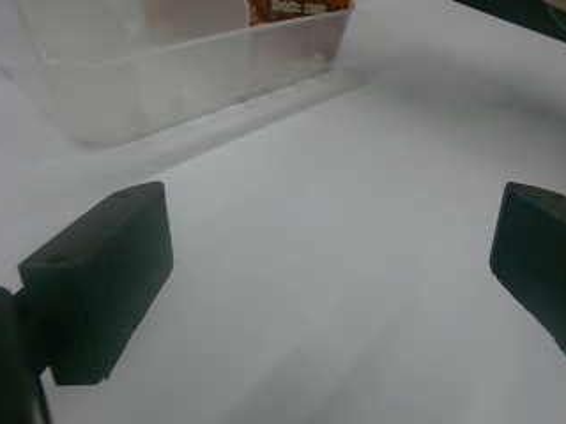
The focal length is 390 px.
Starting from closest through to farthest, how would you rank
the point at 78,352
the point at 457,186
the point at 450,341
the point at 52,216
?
the point at 78,352 < the point at 450,341 < the point at 52,216 < the point at 457,186

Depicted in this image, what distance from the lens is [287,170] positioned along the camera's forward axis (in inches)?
8.81

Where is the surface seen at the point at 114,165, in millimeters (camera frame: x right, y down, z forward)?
(-88, -25, 208)

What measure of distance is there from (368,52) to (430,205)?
0.214 metres

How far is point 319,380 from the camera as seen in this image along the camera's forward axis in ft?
0.455

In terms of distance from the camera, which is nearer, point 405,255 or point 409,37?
point 405,255

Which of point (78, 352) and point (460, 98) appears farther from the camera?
point (460, 98)

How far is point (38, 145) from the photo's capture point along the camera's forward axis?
211mm

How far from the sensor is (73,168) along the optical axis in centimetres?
20.2

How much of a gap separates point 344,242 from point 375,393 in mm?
72

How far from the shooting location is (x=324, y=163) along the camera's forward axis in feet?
0.764

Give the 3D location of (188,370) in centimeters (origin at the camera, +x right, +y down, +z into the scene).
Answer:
(-3.3, 5.6, 13.7)

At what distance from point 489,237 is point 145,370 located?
0.590 ft

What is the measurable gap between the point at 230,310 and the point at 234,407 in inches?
1.47

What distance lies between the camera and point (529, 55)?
436 millimetres

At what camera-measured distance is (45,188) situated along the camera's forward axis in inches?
7.50

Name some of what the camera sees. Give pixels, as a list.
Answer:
- clear container (154, 89)

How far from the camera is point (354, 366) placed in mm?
144
